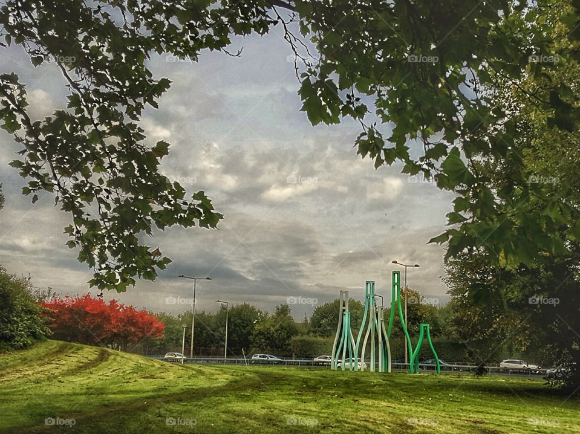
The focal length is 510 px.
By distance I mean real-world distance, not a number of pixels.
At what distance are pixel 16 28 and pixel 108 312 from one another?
19607 millimetres

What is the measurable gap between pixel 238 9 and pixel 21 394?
11088mm

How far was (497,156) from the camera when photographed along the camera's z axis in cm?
504

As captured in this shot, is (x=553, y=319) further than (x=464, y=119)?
Yes

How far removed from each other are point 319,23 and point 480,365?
21.1 meters

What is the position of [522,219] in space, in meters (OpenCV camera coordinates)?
(1.89, 0.02, 4.12)

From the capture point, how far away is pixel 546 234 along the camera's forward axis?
4.00 metres

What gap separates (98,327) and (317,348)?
22.1 m

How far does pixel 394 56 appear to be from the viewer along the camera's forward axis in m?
6.32

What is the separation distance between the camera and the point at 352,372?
74.7 ft

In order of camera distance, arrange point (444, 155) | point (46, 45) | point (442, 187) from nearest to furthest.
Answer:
1. point (444, 155)
2. point (442, 187)
3. point (46, 45)

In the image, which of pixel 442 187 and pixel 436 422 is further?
pixel 436 422

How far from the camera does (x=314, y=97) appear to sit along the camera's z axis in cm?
535

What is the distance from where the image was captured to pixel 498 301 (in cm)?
464

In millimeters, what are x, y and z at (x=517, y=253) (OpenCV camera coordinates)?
(1779, 286, 3978)

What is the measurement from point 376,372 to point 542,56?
2106 centimetres

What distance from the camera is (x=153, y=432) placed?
935 cm

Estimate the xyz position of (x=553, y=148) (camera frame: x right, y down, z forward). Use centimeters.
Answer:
(817, -213, 1578)

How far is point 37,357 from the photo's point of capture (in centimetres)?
1730

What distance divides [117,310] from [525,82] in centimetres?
2169

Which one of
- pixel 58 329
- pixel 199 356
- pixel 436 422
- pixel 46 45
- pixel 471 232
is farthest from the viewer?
pixel 199 356

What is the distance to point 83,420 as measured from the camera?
1005cm
